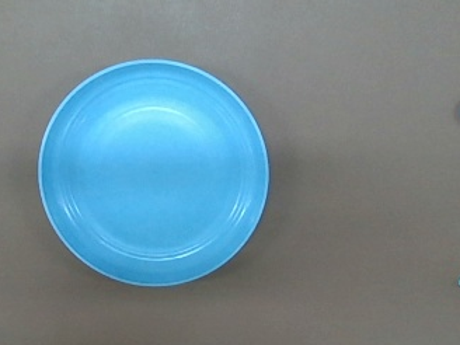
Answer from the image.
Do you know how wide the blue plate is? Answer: 0.198m
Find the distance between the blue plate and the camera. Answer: 0.483m
